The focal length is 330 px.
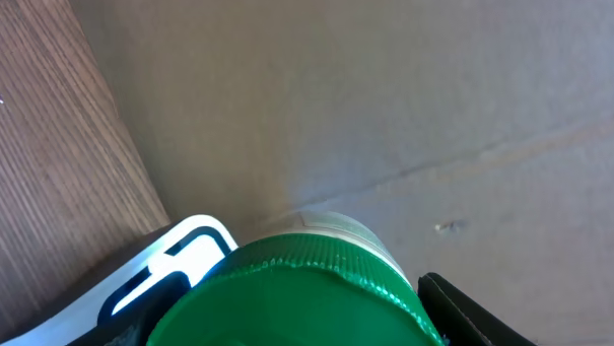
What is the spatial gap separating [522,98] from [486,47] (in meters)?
0.04

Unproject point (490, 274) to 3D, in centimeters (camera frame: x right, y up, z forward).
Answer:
(12.2, -6.7, 21.7)

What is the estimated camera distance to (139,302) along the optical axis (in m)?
0.07

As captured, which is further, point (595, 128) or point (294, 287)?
point (595, 128)

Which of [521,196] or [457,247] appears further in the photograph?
[457,247]

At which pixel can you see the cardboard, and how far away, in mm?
(392, 89), 217 mm

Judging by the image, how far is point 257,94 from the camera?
25.7cm

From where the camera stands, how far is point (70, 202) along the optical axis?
230 mm

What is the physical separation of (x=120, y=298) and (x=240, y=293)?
0.14 metres

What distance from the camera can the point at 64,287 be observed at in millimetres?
210

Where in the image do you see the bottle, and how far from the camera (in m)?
(291,293), 0.064 m

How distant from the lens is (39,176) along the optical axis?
0.22m

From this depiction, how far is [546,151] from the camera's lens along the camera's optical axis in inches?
7.50

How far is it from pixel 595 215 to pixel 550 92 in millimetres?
76

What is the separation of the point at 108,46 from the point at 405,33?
26.9 centimetres

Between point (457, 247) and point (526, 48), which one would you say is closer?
point (526, 48)

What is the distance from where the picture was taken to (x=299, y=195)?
0.852ft

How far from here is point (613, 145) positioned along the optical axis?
178mm

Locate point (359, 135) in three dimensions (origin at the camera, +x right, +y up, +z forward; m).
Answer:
(0.037, 0.026, 0.232)
